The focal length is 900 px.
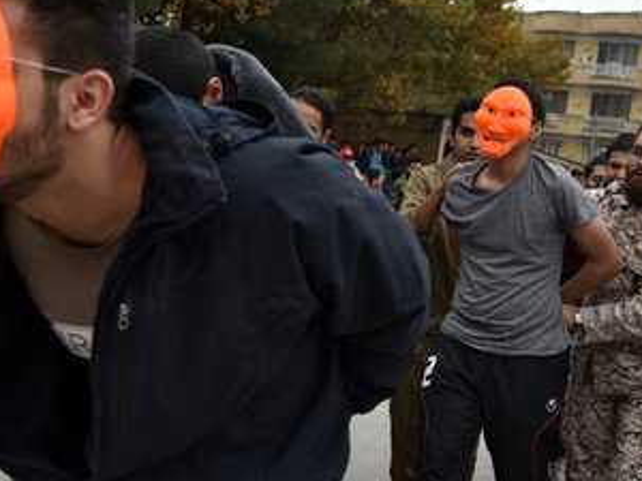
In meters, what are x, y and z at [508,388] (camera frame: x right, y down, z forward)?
(0.76, 0.60, 3.58)

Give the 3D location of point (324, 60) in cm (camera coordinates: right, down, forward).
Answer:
(8, -380, 1897)

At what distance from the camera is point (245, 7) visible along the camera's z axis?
1666 centimetres

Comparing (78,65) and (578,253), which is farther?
(578,253)

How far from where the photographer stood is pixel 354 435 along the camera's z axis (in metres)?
6.18

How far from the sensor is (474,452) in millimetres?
3697

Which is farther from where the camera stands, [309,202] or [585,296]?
[585,296]

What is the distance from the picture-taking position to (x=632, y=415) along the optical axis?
147 inches

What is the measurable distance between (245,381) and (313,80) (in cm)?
1977

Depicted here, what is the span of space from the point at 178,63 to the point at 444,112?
84.4 feet

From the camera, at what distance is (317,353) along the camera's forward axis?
71.3 inches

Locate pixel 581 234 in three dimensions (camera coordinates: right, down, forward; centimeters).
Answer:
(107, -3, 362)

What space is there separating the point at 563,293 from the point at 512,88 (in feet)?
2.96

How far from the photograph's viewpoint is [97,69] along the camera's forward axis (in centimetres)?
150

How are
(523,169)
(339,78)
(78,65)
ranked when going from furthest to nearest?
1. (339,78)
2. (523,169)
3. (78,65)

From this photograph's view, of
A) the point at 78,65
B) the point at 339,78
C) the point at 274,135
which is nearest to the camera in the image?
the point at 78,65

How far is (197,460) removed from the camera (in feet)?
5.52

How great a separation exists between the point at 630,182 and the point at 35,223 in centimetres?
294

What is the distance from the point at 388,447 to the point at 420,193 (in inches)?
83.1

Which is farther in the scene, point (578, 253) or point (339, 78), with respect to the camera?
point (339, 78)

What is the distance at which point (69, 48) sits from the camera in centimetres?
146

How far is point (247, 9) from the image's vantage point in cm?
1759

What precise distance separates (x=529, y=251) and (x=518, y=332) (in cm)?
34
